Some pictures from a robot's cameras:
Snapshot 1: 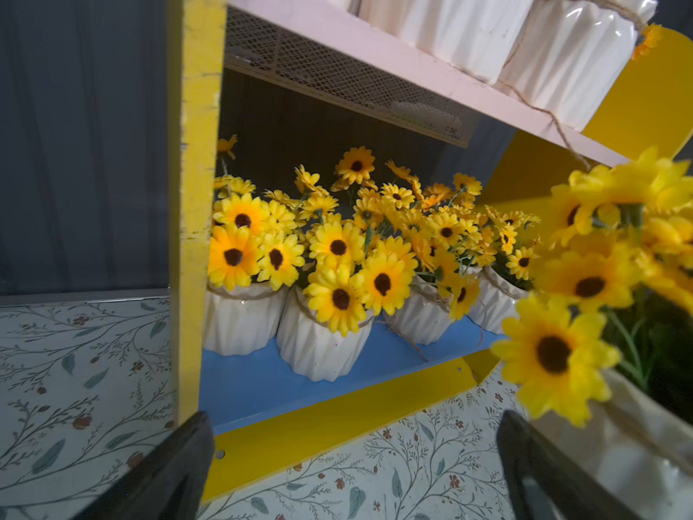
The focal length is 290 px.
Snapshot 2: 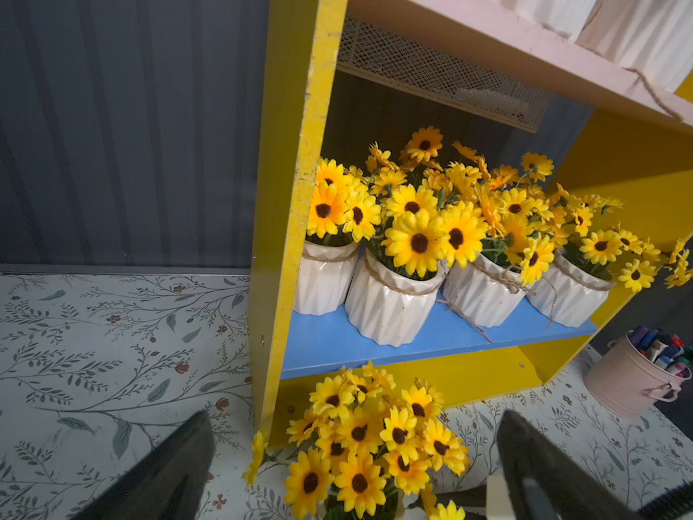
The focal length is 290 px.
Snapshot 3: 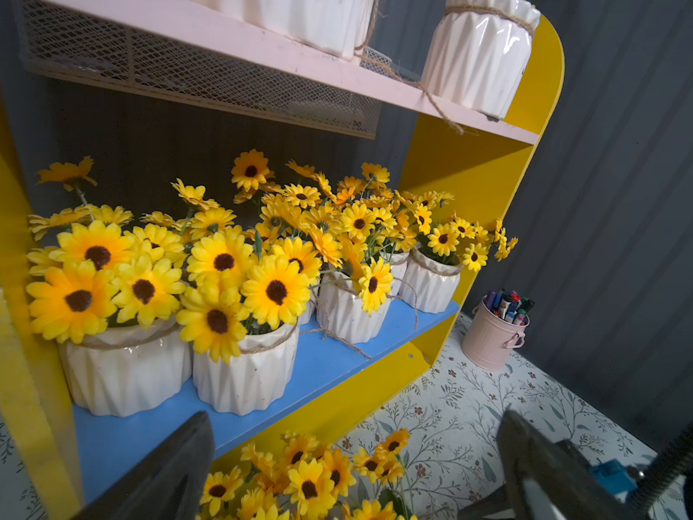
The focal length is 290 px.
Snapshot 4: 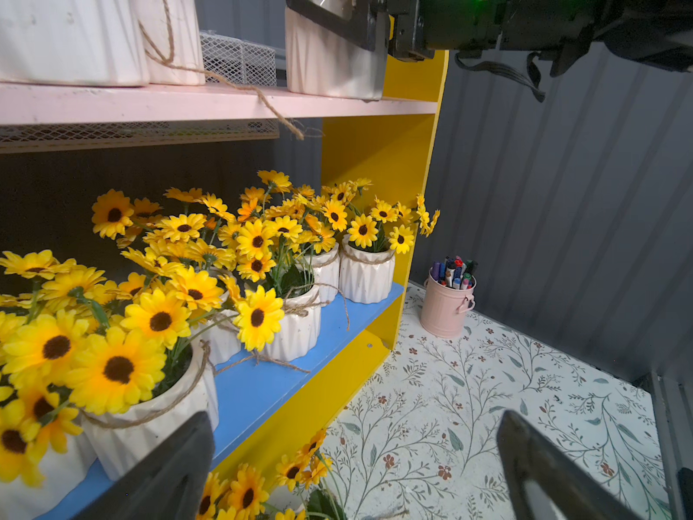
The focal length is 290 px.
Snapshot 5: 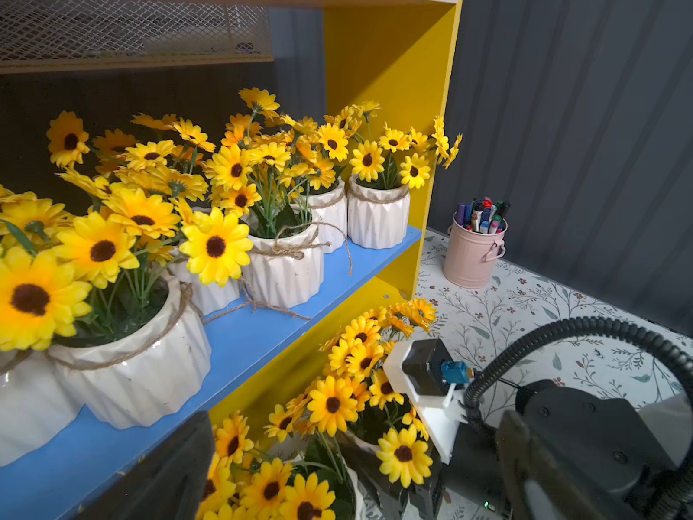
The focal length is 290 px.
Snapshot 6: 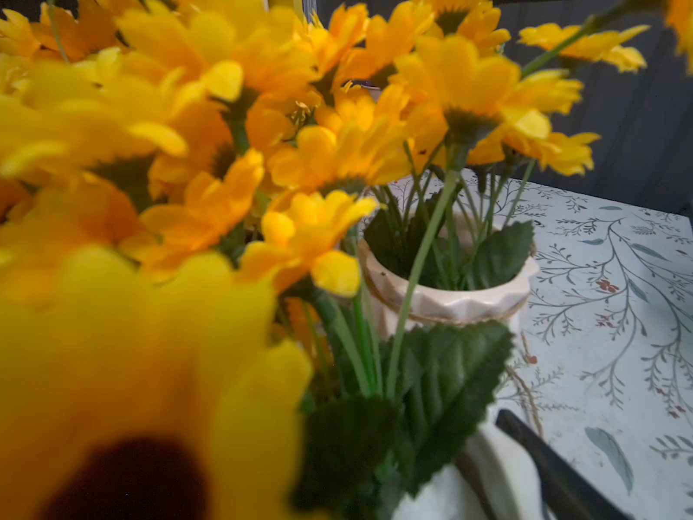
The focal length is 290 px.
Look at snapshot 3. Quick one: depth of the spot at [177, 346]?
About 24.1 cm.
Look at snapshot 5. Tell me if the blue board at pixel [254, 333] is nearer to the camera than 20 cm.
Nope.
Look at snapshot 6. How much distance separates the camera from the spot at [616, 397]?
About 16.6 cm.
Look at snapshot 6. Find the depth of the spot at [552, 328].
About 20.7 cm.
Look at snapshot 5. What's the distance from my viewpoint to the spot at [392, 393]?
About 23.7 cm.
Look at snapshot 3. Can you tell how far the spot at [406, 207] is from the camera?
About 34.5 cm.
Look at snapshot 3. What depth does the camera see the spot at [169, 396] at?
About 25.3 cm.
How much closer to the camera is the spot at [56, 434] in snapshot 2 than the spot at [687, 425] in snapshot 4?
16.8 cm.
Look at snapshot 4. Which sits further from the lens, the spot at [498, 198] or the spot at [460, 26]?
The spot at [498, 198].
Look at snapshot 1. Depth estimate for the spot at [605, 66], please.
About 20.1 cm.
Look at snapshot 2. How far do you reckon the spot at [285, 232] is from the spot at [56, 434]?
About 33.6 cm.
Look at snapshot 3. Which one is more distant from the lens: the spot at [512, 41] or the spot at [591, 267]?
The spot at [591, 267].
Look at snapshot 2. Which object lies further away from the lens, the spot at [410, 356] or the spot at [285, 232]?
The spot at [410, 356].
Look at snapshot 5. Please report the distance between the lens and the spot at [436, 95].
About 34.7 cm.
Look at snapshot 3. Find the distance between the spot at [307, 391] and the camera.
About 29.2 cm.
